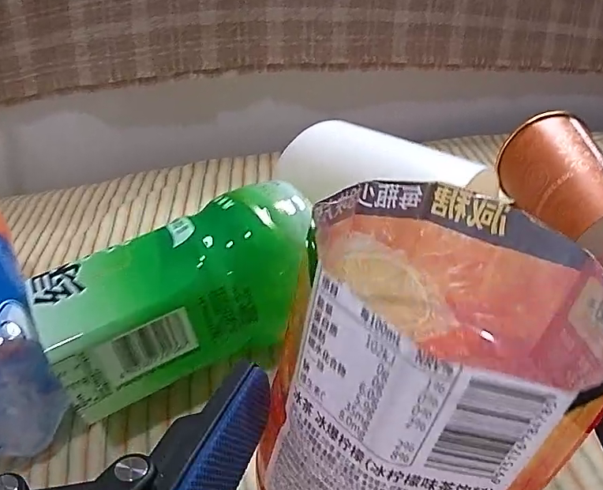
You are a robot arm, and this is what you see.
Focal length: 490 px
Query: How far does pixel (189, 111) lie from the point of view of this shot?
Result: 35.6 cm
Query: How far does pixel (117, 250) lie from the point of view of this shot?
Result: 17.5 cm
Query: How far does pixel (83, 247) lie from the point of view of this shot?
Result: 27.9 cm
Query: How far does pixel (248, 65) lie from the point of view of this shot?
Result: 34.4 cm
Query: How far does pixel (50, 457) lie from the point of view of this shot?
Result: 16.7 cm
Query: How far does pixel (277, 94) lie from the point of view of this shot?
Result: 36.3 cm
